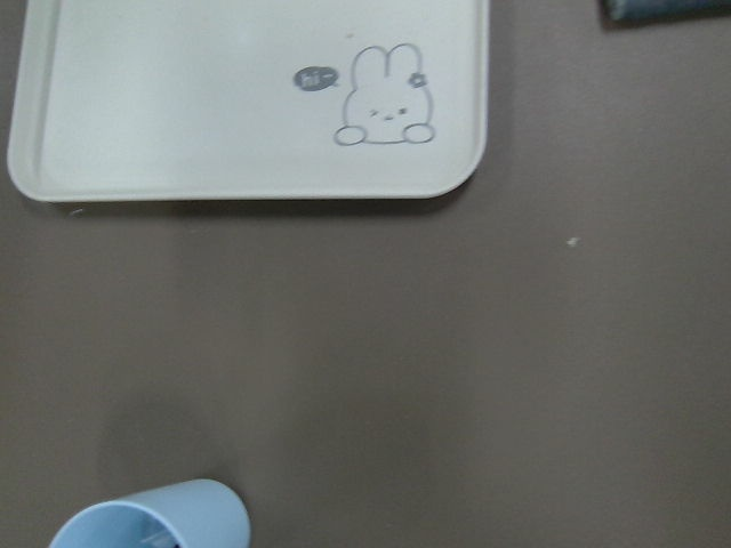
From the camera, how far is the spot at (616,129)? Approximately 29.7 centimetres.
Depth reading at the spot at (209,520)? Approximately 26.2 centimetres.
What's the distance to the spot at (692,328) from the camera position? Approximately 27.8 centimetres.
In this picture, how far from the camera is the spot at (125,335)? Approximately 33.0 centimetres.
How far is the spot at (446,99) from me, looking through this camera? Approximately 31.3 centimetres.
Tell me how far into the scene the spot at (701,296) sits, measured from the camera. Approximately 28.0 centimetres.
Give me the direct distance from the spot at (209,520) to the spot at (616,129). Approximately 30.1 centimetres.
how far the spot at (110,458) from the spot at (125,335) Approximately 7.5 centimetres.
